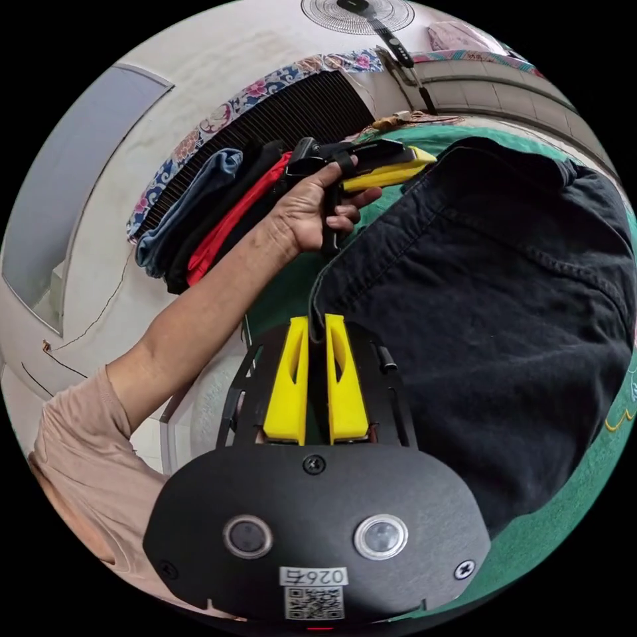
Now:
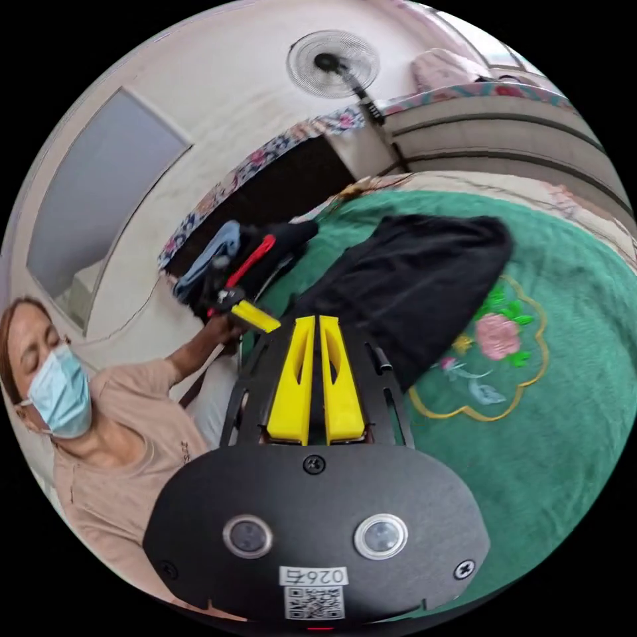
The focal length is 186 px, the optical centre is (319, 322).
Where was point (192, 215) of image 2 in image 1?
[169, 161]
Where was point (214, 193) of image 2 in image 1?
[199, 131]
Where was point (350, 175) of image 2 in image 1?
[370, 116]
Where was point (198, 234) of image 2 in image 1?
[176, 182]
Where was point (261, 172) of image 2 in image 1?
[260, 105]
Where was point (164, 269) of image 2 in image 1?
[135, 235]
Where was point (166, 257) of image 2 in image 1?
[136, 221]
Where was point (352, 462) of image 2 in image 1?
on the gripper
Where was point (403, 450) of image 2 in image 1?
on the gripper
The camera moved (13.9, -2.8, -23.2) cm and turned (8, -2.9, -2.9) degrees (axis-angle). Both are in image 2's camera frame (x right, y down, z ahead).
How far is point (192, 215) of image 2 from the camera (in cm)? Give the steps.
Match in image 1: (169, 161)
Lens distortion: too large to triangulate
Depth: about 75.5 cm
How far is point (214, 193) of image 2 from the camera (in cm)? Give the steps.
Match in image 1: (199, 131)
Lens distortion: too large to triangulate
Depth: about 74.3 cm
